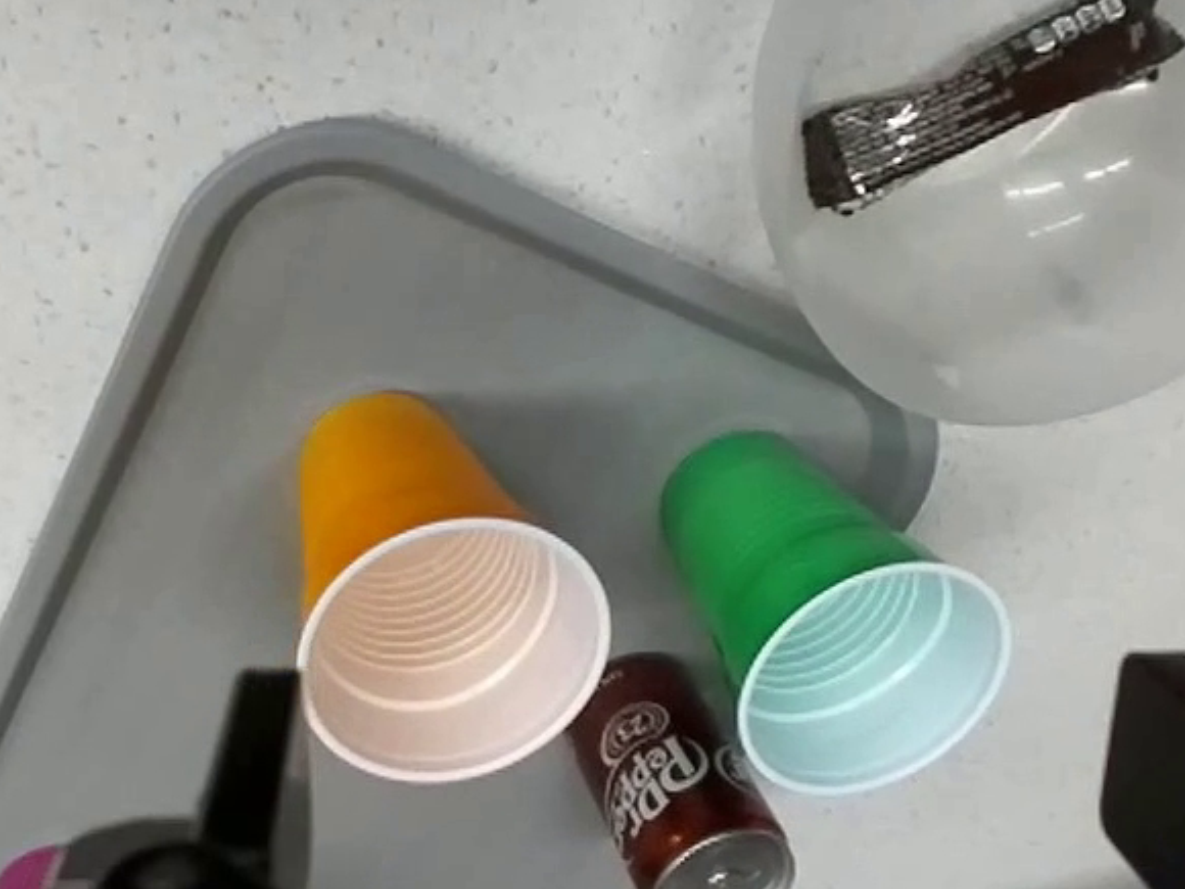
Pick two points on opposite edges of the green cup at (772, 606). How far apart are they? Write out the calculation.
True size ≈ 12.7 cm
Edge pixels: (661, 526), (958, 739)
Size in pixels = sqrt((958 - 661)^2 + (739 - 526)^2) = 365 px
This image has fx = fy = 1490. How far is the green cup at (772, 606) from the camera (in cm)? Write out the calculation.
Distance = focal length * true size / size in pixels = 1490 * 12.7 / 365 = 51.8 cm
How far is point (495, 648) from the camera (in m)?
0.480
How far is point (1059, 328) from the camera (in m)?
0.501
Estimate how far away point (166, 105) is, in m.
0.447
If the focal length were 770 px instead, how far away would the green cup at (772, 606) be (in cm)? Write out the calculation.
Distance = focal length * true size / size in pixels = 770 * 12.7 / 365 = 26.8 cm
